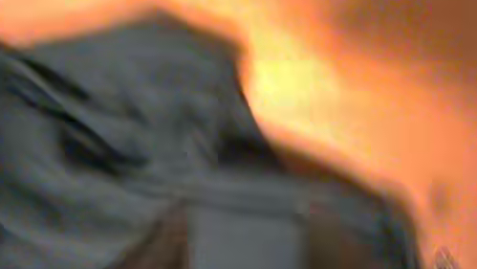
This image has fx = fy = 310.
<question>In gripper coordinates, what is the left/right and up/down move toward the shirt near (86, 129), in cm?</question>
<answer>Shift 13 cm to the left and 5 cm down.</answer>
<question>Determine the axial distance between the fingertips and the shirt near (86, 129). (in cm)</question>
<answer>Close to 15 cm.</answer>
